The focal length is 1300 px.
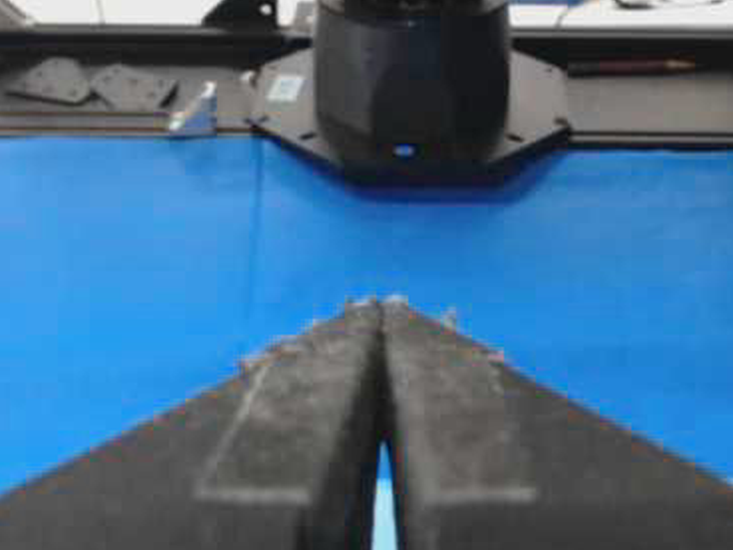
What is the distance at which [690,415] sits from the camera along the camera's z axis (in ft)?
1.711

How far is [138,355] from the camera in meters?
0.564

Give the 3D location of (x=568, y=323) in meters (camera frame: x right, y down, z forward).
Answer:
(0.090, 0.022, 0.575)

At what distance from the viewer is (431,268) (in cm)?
61.4

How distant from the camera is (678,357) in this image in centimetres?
55.3

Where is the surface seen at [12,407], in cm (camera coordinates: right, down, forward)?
(-14.6, 5.5, 53.9)

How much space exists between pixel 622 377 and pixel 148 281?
0.224m

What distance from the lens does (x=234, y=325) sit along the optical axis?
1.898 feet

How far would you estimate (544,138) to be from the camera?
66.8cm

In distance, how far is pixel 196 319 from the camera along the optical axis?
582mm

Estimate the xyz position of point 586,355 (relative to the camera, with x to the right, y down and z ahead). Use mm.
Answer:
(95, 35, 555)

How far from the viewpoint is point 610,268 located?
612 millimetres

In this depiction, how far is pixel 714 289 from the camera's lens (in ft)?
1.953
